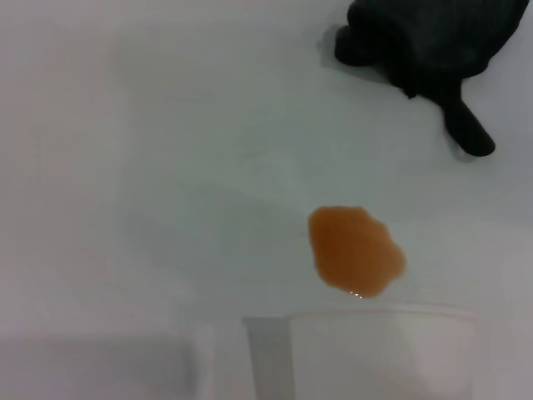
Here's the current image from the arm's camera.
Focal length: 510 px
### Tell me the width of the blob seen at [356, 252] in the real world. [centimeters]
5.0 cm

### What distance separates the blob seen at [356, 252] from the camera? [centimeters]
25.0 cm

